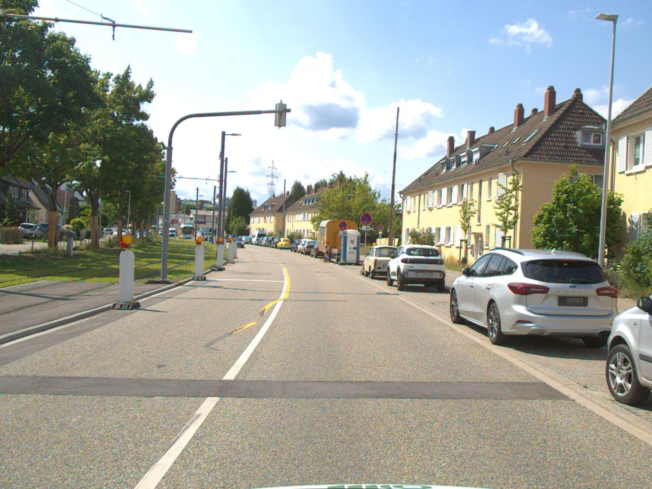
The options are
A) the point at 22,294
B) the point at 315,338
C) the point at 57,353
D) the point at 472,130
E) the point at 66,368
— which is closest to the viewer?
the point at 66,368

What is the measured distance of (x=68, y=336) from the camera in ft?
33.7

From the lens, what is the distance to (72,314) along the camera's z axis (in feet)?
40.6

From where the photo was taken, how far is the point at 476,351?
9475mm

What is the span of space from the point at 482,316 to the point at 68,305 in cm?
885

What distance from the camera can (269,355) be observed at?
29.5 ft

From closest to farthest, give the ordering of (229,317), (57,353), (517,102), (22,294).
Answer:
(57,353)
(229,317)
(22,294)
(517,102)

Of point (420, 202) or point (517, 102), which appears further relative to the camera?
point (420, 202)

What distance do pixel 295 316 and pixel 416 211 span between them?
156 ft

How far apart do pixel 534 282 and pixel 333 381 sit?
12.4ft

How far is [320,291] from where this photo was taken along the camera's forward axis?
1997 cm

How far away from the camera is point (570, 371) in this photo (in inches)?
316

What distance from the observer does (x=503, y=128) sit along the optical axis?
5058 centimetres

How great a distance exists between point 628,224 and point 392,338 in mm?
17817

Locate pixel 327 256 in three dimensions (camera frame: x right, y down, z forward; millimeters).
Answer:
(73, 856, 49120)

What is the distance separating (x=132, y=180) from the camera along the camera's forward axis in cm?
6200

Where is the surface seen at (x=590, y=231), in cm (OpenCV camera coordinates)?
(992, -46, 2439)

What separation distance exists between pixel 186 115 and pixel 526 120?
3086 cm

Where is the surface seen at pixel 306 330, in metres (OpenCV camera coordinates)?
(-0.34, 1.42, 11.46)

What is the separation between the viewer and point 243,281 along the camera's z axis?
931 inches

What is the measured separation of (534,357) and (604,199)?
44.7 feet

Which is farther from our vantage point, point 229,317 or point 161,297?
point 161,297

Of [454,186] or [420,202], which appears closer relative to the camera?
[454,186]
